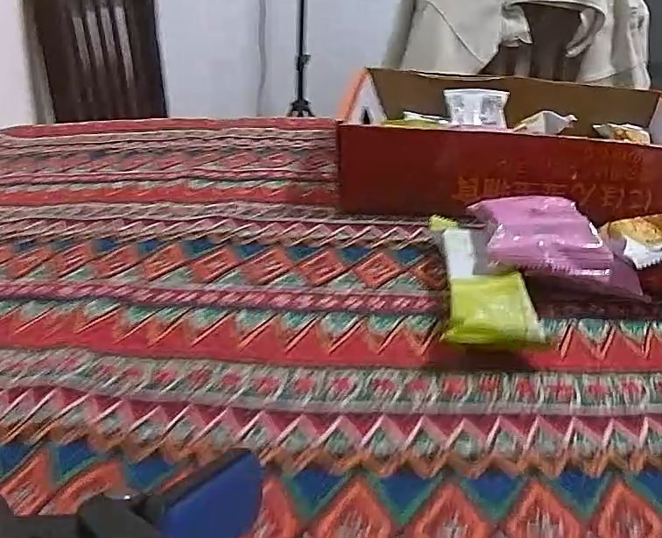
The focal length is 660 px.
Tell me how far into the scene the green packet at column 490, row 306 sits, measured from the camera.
It's 332 mm away.
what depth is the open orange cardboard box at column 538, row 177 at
The open orange cardboard box at column 538, row 177 sits about 458 mm away.
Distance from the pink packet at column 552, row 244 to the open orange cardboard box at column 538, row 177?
Estimated: 114 mm.
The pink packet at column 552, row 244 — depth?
360 mm from the camera.
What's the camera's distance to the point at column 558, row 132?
I'd estimate 611 mm.
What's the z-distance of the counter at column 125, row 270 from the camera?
It's roughly 420 mm from the lens.
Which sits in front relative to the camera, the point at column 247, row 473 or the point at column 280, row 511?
The point at column 247, row 473 is the nearer one.
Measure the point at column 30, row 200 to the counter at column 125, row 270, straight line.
Around 191 mm, point to point.
